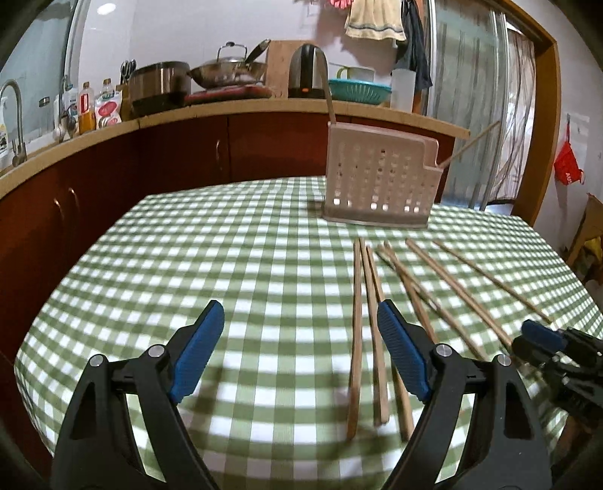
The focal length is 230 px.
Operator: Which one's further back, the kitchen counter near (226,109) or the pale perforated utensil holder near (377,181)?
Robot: the kitchen counter
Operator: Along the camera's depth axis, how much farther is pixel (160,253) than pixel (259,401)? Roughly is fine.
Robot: roughly 137 millimetres
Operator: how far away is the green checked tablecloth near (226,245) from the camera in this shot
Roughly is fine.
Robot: roughly 293 millimetres
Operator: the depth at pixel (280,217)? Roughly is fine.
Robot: roughly 362 millimetres
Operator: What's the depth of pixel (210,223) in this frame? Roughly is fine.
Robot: roughly 343 millimetres
